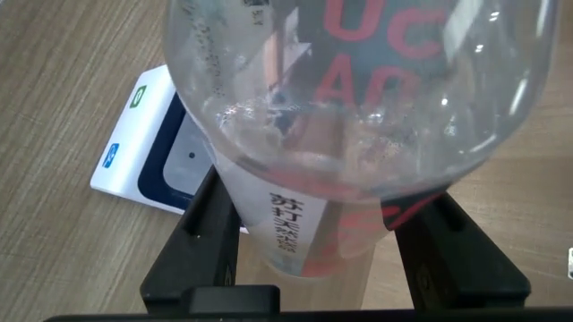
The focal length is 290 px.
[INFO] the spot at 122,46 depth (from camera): 24.0 cm
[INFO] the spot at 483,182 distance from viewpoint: 39.4 cm
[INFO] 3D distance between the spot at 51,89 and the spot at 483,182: 48.1 cm
